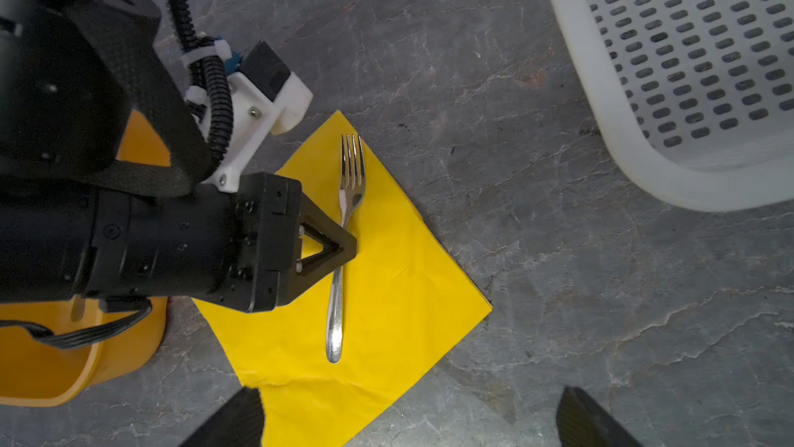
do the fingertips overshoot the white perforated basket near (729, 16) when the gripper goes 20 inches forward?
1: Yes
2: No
1
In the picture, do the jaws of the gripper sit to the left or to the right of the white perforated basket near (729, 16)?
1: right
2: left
2
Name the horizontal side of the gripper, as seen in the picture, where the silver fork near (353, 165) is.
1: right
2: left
2
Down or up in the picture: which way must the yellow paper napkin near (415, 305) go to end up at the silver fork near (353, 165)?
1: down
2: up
2
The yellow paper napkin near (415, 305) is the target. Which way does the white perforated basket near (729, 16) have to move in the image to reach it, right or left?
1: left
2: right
1
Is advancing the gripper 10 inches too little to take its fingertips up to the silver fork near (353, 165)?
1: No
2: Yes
1
